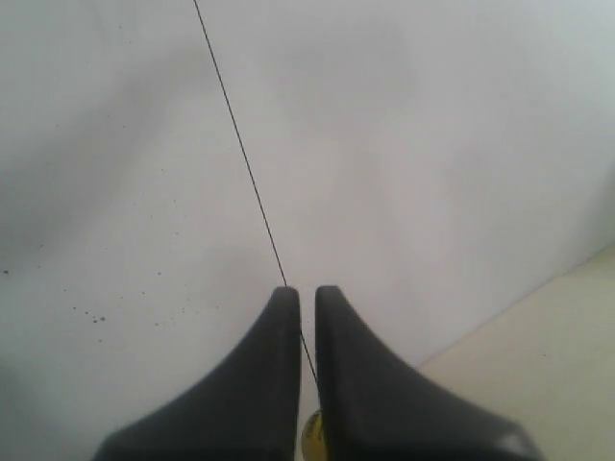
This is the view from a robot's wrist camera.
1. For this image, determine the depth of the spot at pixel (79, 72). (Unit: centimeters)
63.3 cm.
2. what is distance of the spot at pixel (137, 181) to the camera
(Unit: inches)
26.2 in.
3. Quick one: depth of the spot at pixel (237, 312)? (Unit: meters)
0.722 m.
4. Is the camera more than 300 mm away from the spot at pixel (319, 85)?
Yep.
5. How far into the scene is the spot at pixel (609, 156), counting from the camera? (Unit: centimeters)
104.9 cm.
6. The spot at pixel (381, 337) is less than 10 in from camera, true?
Nope.
